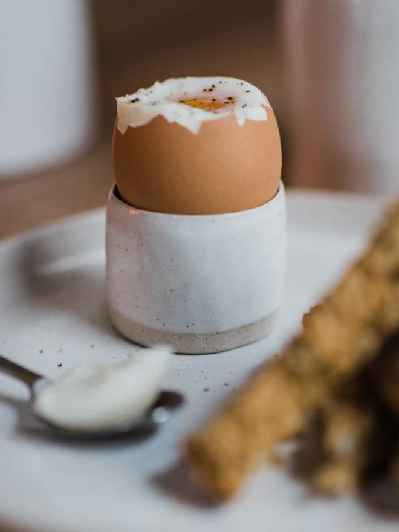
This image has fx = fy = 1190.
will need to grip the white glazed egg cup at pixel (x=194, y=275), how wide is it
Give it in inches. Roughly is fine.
For the white glazed egg cup at pixel (x=194, y=275), the width is 2 inches.

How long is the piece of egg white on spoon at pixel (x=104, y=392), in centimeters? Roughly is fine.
Tip to tip, the piece of egg white on spoon at pixel (x=104, y=392) measures about 3 centimeters.

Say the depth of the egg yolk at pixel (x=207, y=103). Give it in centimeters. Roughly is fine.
From the lens, the egg yolk at pixel (x=207, y=103) is about 32 centimeters away.

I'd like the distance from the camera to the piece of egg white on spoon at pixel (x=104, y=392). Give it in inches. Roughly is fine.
The piece of egg white on spoon at pixel (x=104, y=392) sits 11 inches from the camera.

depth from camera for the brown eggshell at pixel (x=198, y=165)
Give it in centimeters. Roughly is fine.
From the viewpoint of this photo, the brown eggshell at pixel (x=198, y=165) is 31 centimeters away.

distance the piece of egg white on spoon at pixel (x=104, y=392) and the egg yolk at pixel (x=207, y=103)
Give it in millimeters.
In the real scene, the piece of egg white on spoon at pixel (x=104, y=392) and the egg yolk at pixel (x=207, y=103) are separated by 91 millimeters, point to point.

